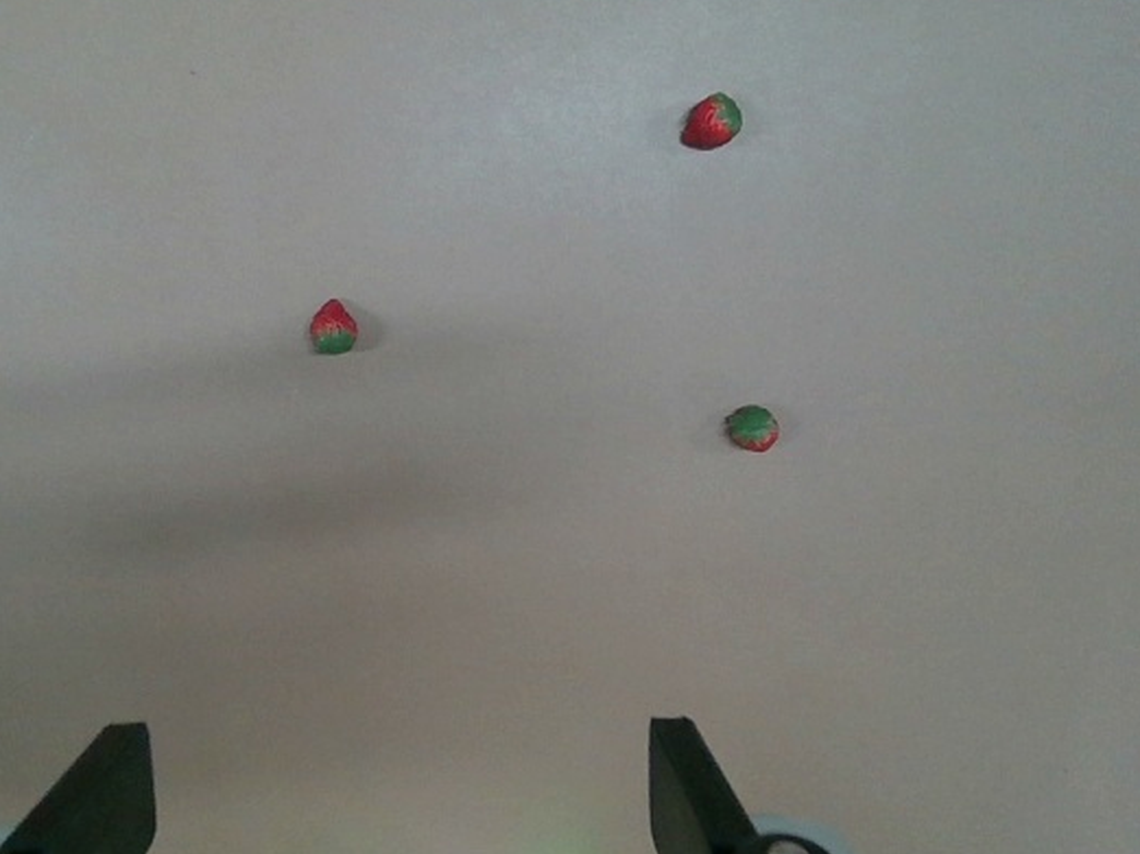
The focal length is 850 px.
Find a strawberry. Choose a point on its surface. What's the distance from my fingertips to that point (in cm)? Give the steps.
Where the fingertips would meet: pixel (401, 732), depth ≈ 16.4 cm
Strawberry: pixel (717, 121), depth ≈ 53.7 cm
Forward = object depth − fingertip depth = 53.7 − 16.4 = 37.3 cm
Right of the fingertips ≈ 17.7 cm
Down from the fingertips ≈ -25.4 cm
Straight-line distance = √(forward² + right² + down²) = √(37.3² + 17.7² + (-25.4)²) = 48.5 cm
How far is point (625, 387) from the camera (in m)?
0.599
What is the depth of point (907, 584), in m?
0.629
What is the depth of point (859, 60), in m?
0.539
